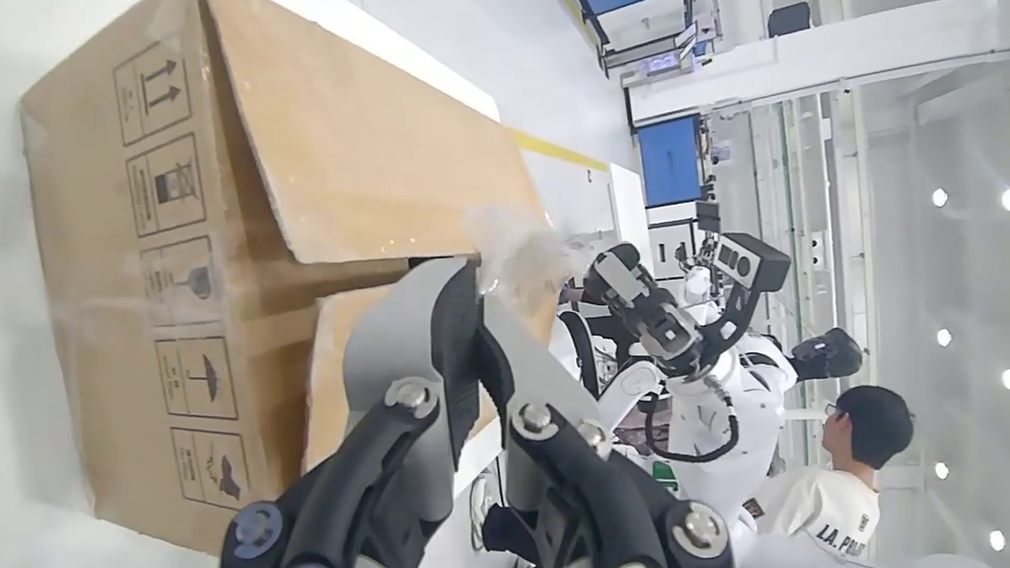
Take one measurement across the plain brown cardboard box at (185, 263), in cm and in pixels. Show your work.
Real span ~ 24.3 cm
Edge pixels: (68, 395), (372, 55)
Apparent span = sqrt((372 - 68)**2 + (395 - 55)**2) = 456 px
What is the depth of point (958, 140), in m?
6.390
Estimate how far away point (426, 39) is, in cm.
177.7
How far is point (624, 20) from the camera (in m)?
4.885
